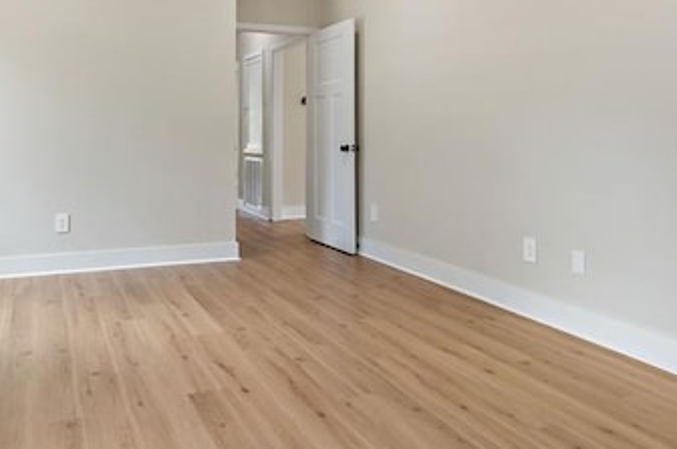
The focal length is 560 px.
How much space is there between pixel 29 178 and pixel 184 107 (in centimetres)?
127

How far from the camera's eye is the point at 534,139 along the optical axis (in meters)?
3.33

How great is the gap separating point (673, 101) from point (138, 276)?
3.28m

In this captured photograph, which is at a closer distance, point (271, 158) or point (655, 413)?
point (655, 413)

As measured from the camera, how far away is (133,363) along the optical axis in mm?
2484

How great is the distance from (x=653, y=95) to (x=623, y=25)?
371 millimetres

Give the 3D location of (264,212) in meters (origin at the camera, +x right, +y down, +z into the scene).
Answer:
(-0.96, -0.17, 6.98)

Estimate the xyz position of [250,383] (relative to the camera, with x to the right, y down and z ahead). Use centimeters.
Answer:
(-38, 64, 238)

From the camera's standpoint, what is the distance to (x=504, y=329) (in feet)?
10.6

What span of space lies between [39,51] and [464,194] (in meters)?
3.12

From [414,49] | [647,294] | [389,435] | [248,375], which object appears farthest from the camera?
[414,49]

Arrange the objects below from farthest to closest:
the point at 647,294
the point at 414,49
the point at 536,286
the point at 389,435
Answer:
the point at 414,49
the point at 536,286
the point at 647,294
the point at 389,435

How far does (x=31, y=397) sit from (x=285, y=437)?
1002 millimetres

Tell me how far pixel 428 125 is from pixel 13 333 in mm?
2949

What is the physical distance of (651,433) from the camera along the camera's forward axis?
88.7 inches

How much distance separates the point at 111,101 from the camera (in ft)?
12.9

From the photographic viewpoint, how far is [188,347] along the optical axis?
2712 millimetres

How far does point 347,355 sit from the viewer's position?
2.74 m

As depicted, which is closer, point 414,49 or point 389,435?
point 389,435

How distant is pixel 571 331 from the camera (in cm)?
323

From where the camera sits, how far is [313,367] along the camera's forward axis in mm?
2578

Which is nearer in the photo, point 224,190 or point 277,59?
point 224,190

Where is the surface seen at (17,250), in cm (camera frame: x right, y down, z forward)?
(-232, 20, 376)
